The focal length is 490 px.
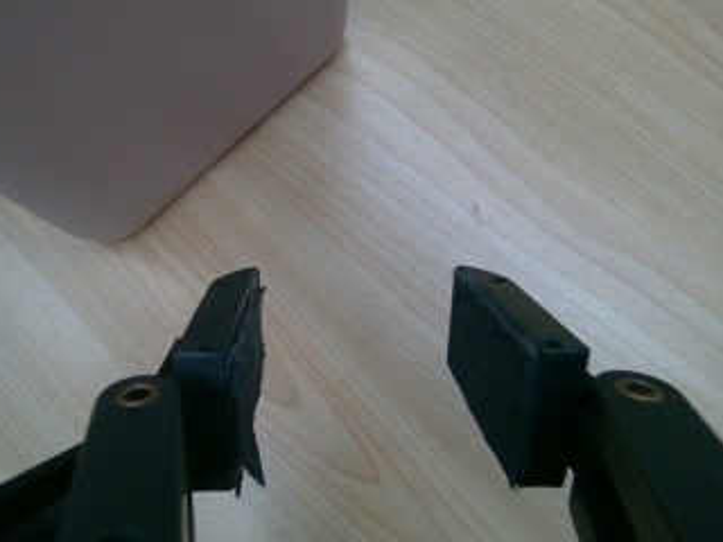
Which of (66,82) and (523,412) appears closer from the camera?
(523,412)

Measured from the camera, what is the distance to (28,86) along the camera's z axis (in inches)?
4.28

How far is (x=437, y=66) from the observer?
0.216m

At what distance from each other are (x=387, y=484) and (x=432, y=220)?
10.0 cm

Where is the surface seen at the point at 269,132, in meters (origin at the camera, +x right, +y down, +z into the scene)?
(-0.039, -0.059, 0.206)

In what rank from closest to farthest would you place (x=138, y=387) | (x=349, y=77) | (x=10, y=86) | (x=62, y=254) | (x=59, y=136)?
1. (x=138, y=387)
2. (x=10, y=86)
3. (x=59, y=136)
4. (x=62, y=254)
5. (x=349, y=77)

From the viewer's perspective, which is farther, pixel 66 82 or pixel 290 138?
pixel 290 138

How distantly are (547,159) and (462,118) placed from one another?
38mm

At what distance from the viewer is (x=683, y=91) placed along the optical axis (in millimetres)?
217

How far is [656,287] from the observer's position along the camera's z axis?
19.4 cm

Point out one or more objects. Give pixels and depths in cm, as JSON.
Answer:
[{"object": "box", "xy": [102, 111], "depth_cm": 13.2}]

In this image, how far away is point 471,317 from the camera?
0.315 ft

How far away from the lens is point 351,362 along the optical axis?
184 millimetres

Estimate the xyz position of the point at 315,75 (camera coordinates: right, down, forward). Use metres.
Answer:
(-0.020, -0.086, 0.213)

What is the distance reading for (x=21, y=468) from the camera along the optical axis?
0.558 ft

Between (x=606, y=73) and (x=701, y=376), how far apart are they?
12.7 cm

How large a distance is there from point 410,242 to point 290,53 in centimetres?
8.6

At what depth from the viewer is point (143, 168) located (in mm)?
164
